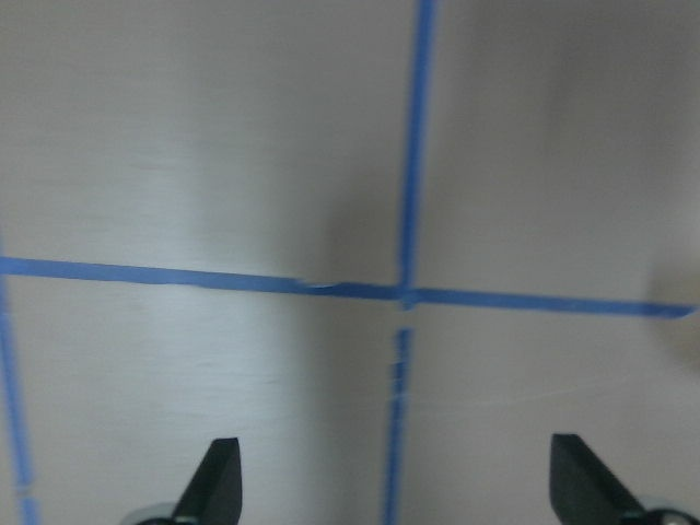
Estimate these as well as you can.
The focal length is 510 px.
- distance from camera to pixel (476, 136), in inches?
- Depth: 11.2 in.
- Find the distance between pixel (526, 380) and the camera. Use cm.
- The camera is 32.7 cm from pixel (526, 380).
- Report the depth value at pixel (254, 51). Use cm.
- Around 26.7 cm.
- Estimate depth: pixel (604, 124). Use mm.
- It's roughly 287 mm from the lens.
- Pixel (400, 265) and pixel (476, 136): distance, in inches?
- Straight line: 3.3 in.
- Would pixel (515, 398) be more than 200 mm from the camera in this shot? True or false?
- true
